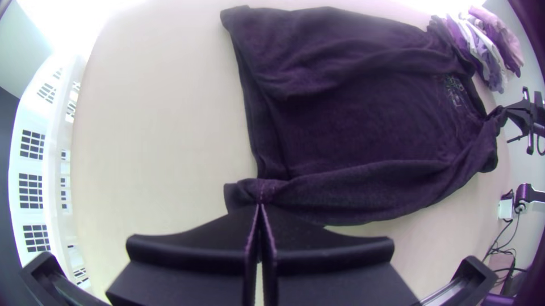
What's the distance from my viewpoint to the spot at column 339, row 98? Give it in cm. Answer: 20.3 centimeters
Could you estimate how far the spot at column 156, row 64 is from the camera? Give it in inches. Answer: 8.3 inches
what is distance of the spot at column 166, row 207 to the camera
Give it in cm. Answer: 17.9 centimeters
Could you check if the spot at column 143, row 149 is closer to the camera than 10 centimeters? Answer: no
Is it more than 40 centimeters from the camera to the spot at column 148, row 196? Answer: no
